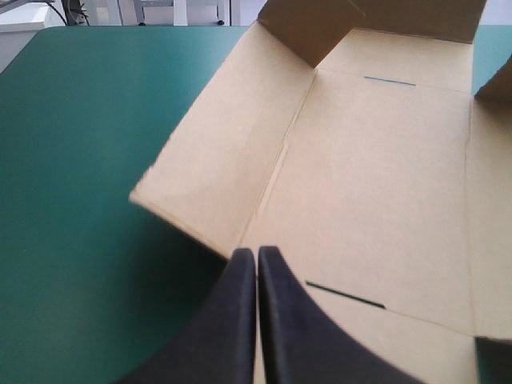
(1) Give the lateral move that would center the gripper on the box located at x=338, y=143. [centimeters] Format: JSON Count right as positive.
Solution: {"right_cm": 8}
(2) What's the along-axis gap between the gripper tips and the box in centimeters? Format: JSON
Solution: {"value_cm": 25}
